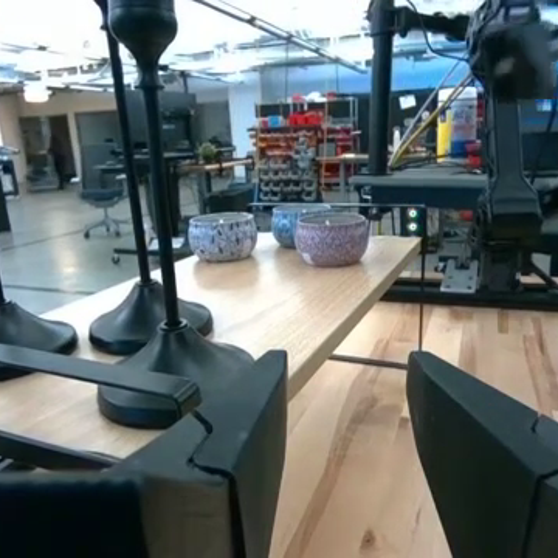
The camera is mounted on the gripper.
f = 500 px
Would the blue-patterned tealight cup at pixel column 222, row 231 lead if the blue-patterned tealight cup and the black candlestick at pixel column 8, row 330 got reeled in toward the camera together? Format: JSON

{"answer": "no"}

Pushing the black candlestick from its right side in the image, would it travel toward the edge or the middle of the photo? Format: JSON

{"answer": "the edge"}

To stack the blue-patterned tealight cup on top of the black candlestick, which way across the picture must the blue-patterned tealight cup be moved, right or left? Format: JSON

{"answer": "left"}

